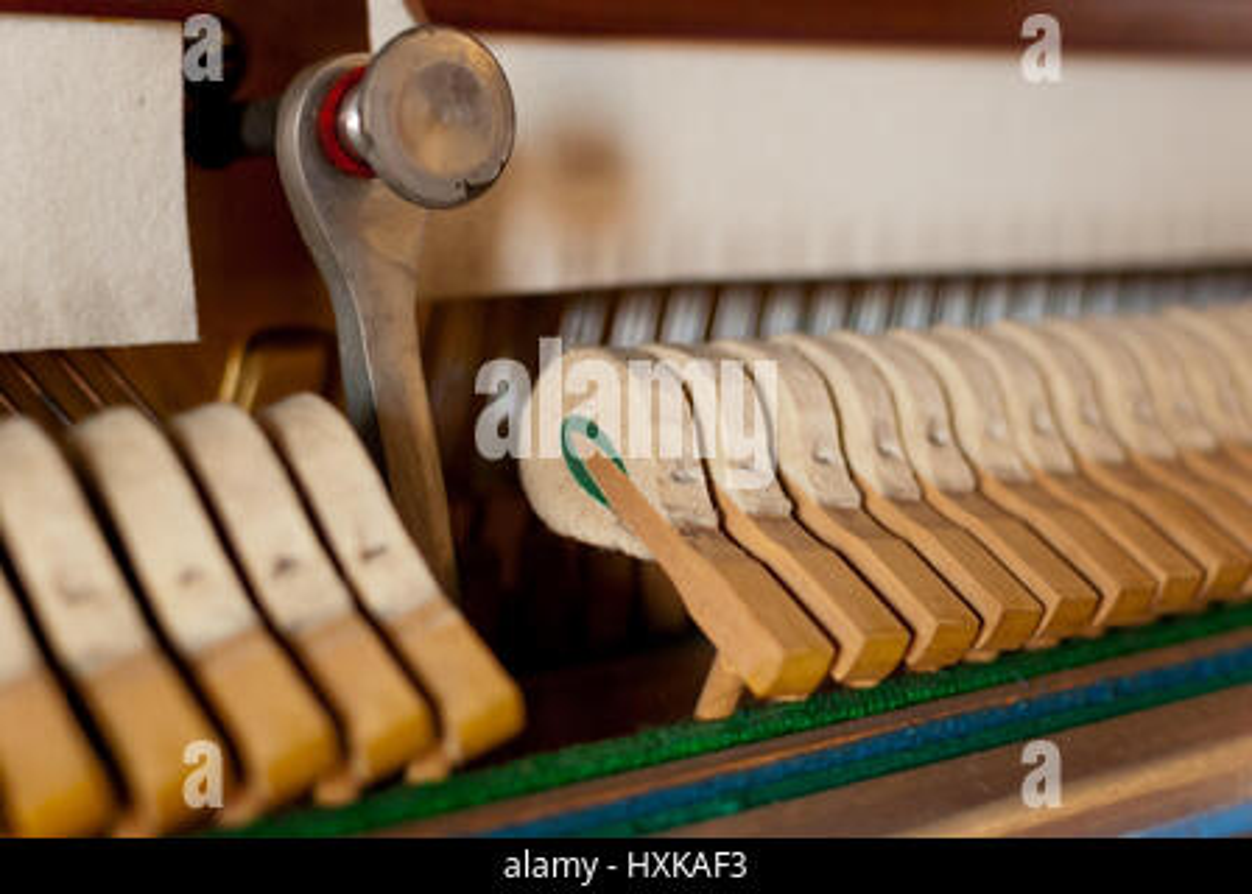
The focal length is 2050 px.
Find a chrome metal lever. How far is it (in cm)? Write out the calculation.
Pixel: (378, 227)
Edges: (389, 43), (451, 590)
Apparent size = sqrt((451 - 389)**2 + (590 - 43)**2) = 551 px
Real size ~ 8.5 cm
Depth = focal length * real size / apparent size = 2050 * 8.5 / 551 = 31.6 cm
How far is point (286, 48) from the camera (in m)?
0.350
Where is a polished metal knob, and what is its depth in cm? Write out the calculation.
Pixel: (431, 115)
Edges: (378, 54), (490, 185)
Apparent size = sqrt((490 - 378)**2 + (185 - 54)**2) = 172 px
Real size ~ 2.5 cm
Depth = focal length * real size / apparent size = 2050 * 2.5 / 172 = 29.8 cm
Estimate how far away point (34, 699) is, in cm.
26.4
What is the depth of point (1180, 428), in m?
0.385
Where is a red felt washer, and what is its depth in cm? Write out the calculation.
Pixel: (331, 127)
Edges: (339, 79), (347, 174)
Apparent size = sqrt((347 - 339)**2 + (174 - 79)**2) = 95 px
Real size ~ 1.5 cm
Depth = focal length * real size / apparent size = 2050 * 1.5 / 95 = 32.4 cm
